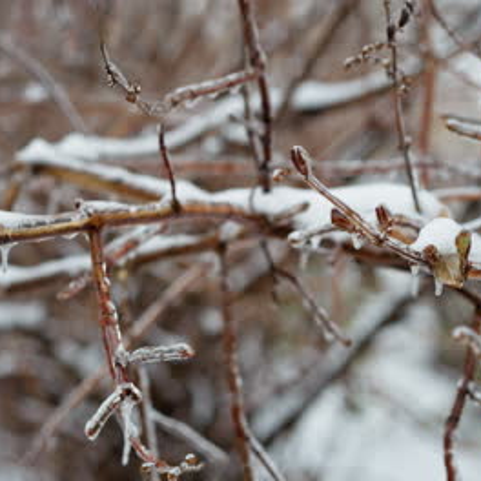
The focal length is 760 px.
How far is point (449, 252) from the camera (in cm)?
23.7
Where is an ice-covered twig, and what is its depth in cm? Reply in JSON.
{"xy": [161, 354], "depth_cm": 23.6}
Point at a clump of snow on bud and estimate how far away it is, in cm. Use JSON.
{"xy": [440, 235], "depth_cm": 24.2}
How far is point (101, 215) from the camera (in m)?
0.290
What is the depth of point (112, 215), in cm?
29.3
